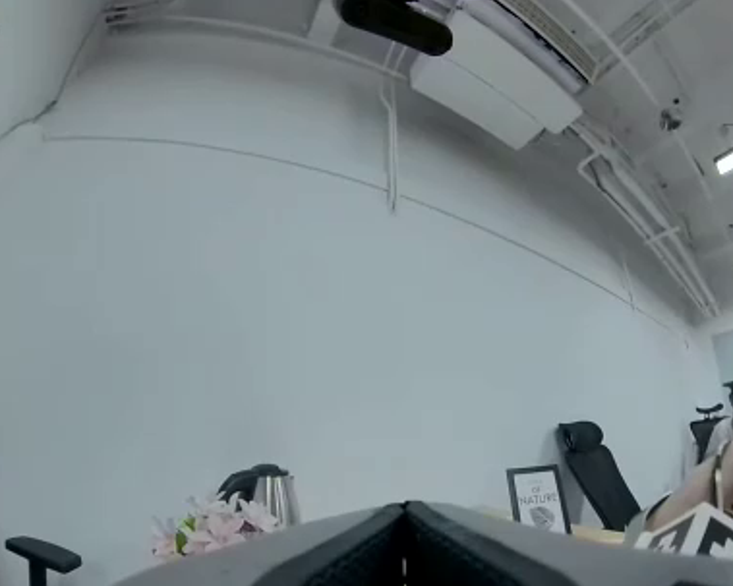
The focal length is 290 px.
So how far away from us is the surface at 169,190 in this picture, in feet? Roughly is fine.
3
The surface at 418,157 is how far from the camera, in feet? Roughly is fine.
5
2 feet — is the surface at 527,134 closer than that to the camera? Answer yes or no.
No
